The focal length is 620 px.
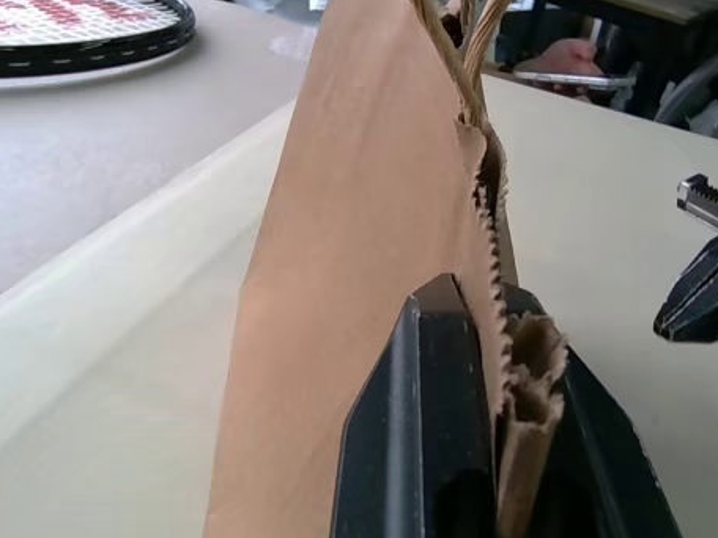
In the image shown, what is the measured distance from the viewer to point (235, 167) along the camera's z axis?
379 millimetres

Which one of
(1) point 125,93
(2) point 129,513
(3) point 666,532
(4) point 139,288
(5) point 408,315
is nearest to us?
(3) point 666,532

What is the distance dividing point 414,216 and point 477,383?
0.047m

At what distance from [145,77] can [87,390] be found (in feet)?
1.034

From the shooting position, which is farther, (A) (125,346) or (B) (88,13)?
(B) (88,13)

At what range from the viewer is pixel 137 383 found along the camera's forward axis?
0.753 feet

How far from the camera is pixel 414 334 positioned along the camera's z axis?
74 millimetres

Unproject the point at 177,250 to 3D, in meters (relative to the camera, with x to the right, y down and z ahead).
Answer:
(-0.085, -0.008, 0.300)

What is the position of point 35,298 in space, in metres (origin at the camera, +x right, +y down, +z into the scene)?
(-0.129, 0.012, 0.259)

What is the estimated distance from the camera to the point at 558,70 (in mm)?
861

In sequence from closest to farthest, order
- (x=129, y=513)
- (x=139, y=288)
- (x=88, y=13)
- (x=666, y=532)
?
(x=666, y=532), (x=129, y=513), (x=139, y=288), (x=88, y=13)

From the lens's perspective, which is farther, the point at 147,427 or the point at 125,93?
the point at 125,93

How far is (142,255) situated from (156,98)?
0.630 ft

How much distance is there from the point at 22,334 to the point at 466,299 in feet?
0.694

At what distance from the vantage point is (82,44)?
1.448 feet

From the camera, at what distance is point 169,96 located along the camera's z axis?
17.66 inches

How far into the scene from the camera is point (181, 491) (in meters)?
0.196

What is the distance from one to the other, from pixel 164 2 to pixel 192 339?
0.471 metres

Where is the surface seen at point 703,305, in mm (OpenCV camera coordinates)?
(99, 11, 171)

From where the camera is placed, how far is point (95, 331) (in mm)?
248

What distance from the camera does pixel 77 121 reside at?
0.392 m

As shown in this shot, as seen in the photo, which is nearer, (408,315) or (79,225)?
(408,315)

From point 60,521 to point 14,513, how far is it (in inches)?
0.51
